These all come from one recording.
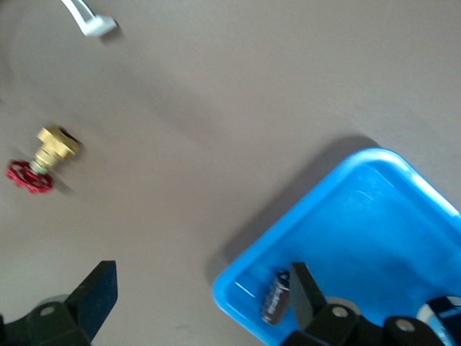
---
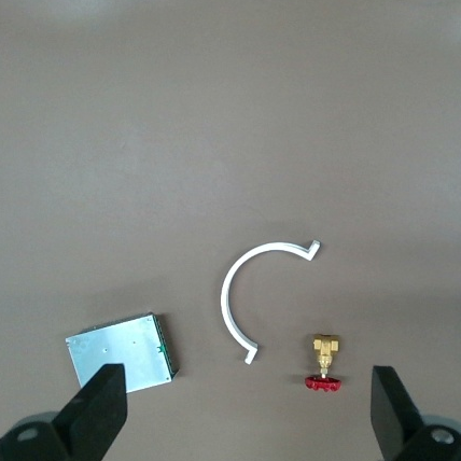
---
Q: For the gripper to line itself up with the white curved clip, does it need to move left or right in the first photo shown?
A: left
